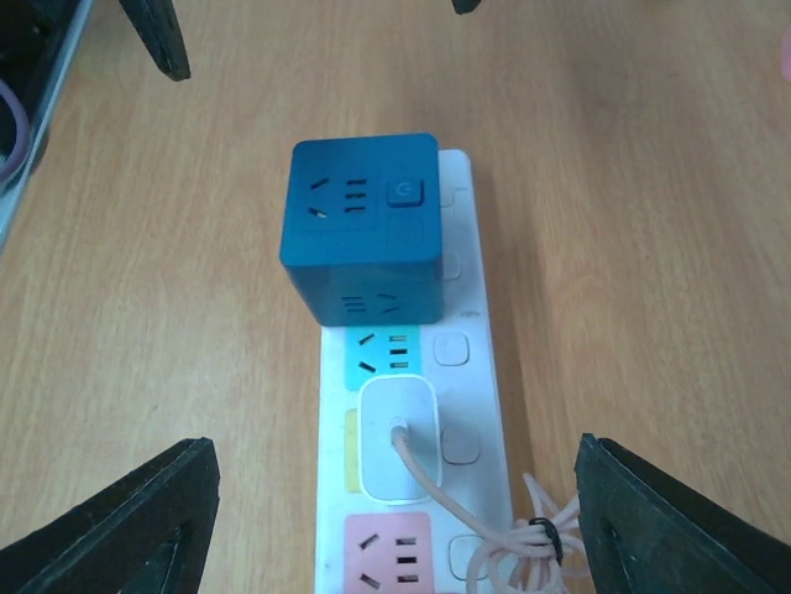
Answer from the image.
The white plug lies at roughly 0.168 metres from the camera.
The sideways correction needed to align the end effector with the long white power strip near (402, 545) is 0.003 metres right.
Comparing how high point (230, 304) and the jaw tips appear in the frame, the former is higher.
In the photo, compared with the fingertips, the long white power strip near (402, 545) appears lower.
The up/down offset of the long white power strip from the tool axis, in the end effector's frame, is 0.097 metres down.
